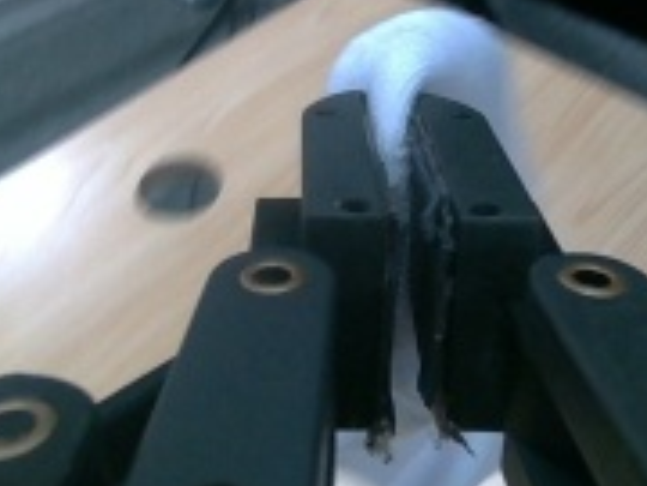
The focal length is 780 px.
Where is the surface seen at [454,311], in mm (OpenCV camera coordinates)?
(14, 7, 86)

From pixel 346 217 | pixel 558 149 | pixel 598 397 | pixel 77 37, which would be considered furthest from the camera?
pixel 77 37

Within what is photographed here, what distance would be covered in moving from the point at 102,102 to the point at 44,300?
1.127m

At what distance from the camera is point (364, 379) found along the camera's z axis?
0.295 ft

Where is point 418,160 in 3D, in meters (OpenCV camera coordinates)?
(0.013, -0.011, 0.102)

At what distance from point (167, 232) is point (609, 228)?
244 mm

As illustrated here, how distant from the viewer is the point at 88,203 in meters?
0.449

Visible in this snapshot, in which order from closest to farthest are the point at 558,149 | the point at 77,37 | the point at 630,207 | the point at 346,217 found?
the point at 346,217
the point at 630,207
the point at 558,149
the point at 77,37

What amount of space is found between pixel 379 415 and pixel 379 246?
21mm

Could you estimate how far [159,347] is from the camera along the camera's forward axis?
15.28 inches

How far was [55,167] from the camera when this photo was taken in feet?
1.535

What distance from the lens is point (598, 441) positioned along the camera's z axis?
0.063 m

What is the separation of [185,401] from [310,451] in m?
0.011

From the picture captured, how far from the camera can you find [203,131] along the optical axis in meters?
0.485

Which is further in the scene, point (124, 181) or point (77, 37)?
point (77, 37)

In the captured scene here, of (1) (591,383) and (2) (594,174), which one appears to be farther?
(2) (594,174)

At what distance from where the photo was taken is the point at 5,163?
1364mm

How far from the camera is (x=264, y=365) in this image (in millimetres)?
66

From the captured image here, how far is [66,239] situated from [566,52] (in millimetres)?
1368

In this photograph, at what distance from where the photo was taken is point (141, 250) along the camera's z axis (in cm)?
42.6

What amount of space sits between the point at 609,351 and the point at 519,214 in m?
0.021

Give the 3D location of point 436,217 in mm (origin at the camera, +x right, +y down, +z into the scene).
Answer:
(13, -3, 91)

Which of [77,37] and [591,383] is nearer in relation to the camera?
[591,383]
